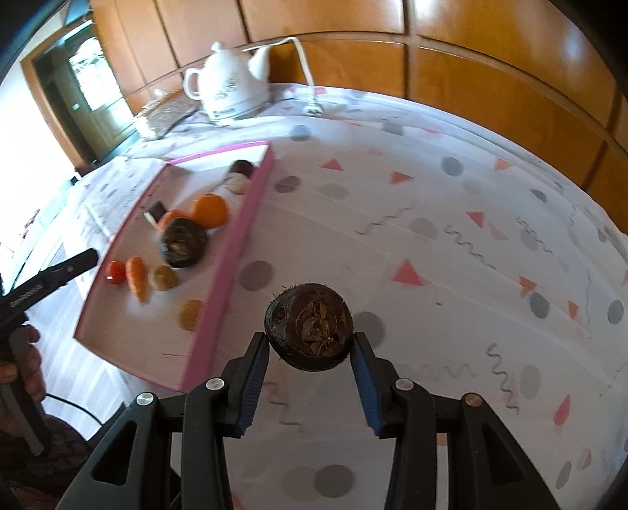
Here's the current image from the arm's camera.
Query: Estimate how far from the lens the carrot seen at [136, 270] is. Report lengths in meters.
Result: That's 0.211 m.
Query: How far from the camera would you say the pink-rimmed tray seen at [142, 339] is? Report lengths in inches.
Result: Somewhere near 7.3 in.
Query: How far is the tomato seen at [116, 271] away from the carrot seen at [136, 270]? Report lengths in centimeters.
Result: About 3.6 cm, straight-line.
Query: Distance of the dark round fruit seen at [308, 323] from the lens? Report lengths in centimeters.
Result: 10.6 cm or so.
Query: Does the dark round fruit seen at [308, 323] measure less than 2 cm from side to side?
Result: nope
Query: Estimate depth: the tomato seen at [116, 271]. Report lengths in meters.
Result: It's 0.213 m away.
